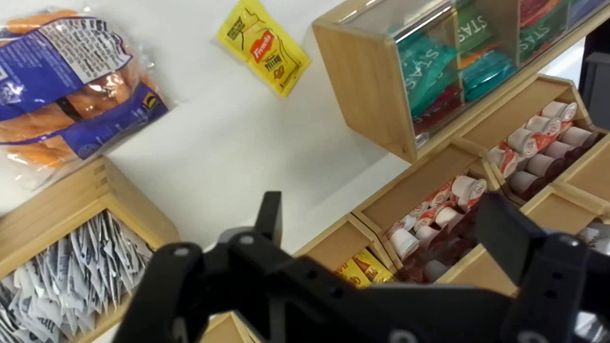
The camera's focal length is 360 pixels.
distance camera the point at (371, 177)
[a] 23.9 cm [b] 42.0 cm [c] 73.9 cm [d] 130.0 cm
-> [b] 42.0 cm
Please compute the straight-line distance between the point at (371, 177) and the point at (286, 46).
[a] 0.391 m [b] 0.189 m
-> [b] 0.189 m
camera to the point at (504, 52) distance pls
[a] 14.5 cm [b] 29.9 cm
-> [b] 29.9 cm
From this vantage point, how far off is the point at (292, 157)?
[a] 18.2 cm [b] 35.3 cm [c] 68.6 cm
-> [b] 35.3 cm
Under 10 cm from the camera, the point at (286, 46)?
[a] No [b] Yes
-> [a] No
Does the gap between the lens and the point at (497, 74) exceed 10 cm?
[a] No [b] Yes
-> [b] Yes
